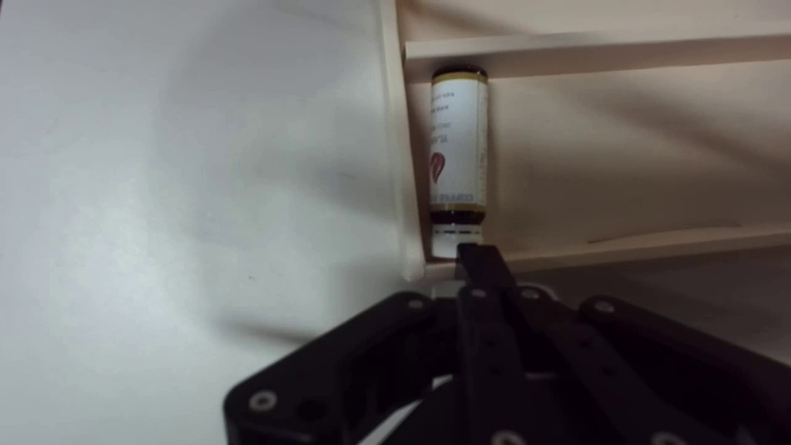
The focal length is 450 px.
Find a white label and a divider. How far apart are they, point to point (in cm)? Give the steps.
White label: pixel (465, 123), depth ~ 19.1 cm
Divider: pixel (593, 52), depth ~ 20.3 cm
Difference in the image plane ~ 6.9 cm
Depth difference = 20.3 - 19.1 = 1.2 cm
Distance = sqrt(difference in the image plane**2 + depth difference**2) = sqrt(6.9**2 + 1.2**2) = 7.0 cm
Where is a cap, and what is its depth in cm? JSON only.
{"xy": [447, 242], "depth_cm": 19.0}
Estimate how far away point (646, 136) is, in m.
0.217
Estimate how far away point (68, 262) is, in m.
0.189
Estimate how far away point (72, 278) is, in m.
0.189
